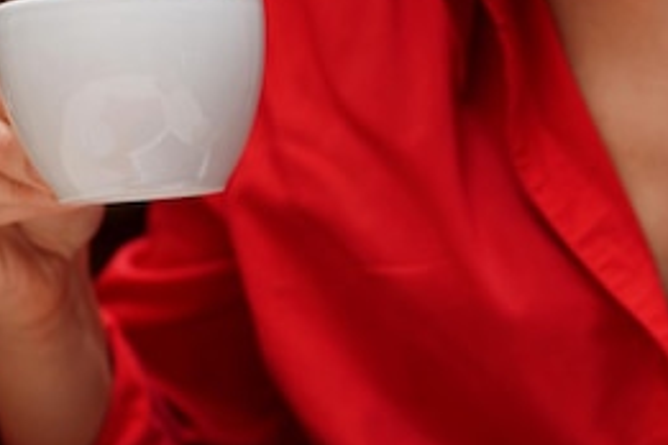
- camera range to the white coffee cup at (131, 85) (millimeters): 1070
